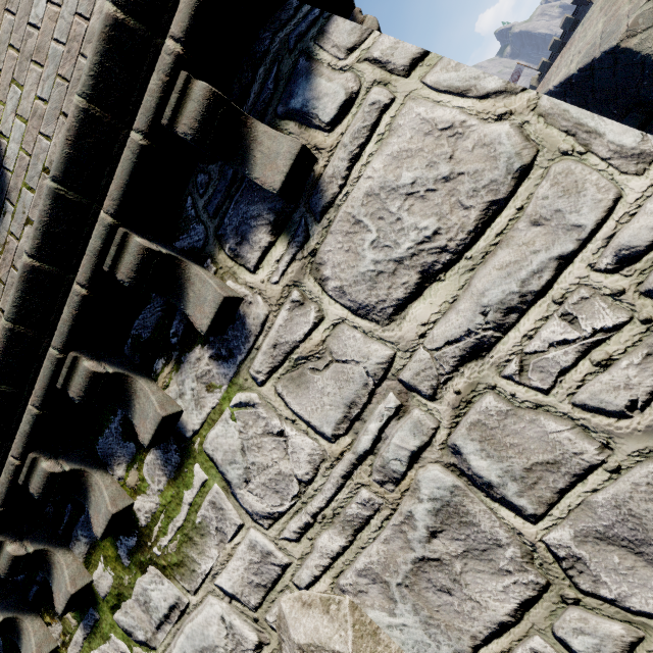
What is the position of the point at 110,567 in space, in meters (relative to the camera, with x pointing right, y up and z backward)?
(-1.88, -2.11, -2.85)

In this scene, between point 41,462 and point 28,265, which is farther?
point 41,462

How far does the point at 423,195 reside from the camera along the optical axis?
5.79ft

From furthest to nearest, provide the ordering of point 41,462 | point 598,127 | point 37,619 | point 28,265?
point 37,619
point 41,462
point 28,265
point 598,127

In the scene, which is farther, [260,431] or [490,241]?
[260,431]

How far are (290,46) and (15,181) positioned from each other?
2.11 m

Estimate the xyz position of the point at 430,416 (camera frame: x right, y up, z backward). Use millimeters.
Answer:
(573, -499, -1806)

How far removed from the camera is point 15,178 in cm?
231

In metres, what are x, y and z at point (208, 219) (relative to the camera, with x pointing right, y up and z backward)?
(-0.83, 0.75, -2.29)

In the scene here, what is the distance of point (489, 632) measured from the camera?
175 cm

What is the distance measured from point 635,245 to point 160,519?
349 cm

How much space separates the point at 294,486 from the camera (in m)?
2.14

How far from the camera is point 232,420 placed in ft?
7.54

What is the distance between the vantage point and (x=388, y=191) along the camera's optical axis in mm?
1832

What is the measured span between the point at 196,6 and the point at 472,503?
3.08 meters

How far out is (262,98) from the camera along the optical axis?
82.4 inches

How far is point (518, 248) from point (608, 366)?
678 millimetres

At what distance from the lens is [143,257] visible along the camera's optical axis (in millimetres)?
2102

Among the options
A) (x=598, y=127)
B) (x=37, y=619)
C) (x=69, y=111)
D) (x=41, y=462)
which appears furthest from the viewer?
(x=37, y=619)

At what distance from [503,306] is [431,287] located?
367mm

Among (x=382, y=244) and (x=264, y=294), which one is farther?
(x=264, y=294)

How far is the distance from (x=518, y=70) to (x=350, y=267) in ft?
243

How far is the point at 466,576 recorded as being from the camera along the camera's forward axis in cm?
177
